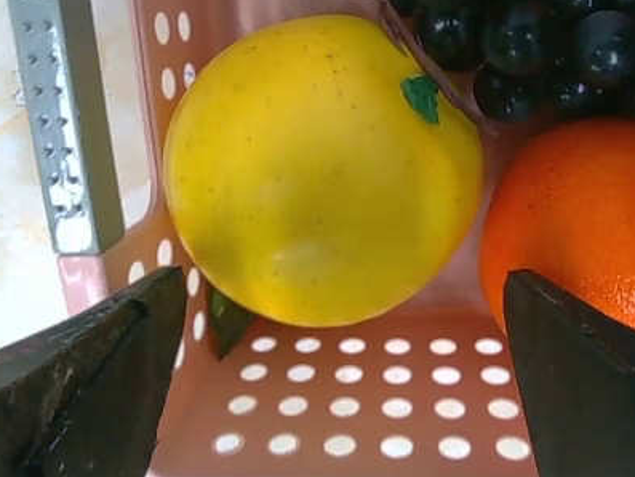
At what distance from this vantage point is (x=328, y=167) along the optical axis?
5.32 inches

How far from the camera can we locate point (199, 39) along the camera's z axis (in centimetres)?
18.5

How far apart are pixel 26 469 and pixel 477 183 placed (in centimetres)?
11.0

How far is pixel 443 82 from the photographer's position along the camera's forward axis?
5.83 inches

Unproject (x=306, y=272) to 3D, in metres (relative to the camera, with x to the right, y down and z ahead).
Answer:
(-0.002, 0.008, 0.144)

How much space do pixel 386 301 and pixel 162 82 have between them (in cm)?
8.1

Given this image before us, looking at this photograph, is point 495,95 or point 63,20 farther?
point 495,95

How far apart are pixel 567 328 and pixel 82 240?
0.101 metres

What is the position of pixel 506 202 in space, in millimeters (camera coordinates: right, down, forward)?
(49, -9, 158)

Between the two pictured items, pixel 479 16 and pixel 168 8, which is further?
pixel 168 8

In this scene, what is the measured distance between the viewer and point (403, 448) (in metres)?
0.164

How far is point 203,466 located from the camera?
0.538ft

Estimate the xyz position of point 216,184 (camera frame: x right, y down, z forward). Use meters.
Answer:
(-0.023, -0.012, 0.143)

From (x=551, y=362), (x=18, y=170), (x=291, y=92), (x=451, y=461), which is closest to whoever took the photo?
(x=551, y=362)

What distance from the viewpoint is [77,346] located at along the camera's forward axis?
3.82 inches

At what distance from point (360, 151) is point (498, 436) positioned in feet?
0.284

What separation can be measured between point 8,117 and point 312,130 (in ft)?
0.456

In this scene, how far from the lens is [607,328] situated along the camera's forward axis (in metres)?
0.100

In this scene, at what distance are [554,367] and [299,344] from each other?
0.355 ft

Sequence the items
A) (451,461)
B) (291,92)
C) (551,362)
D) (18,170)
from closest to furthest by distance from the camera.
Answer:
(551,362) → (291,92) → (451,461) → (18,170)

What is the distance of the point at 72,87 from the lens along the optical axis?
5.07 inches

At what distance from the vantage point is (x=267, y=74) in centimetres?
14.0

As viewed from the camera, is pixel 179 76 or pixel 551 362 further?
pixel 179 76
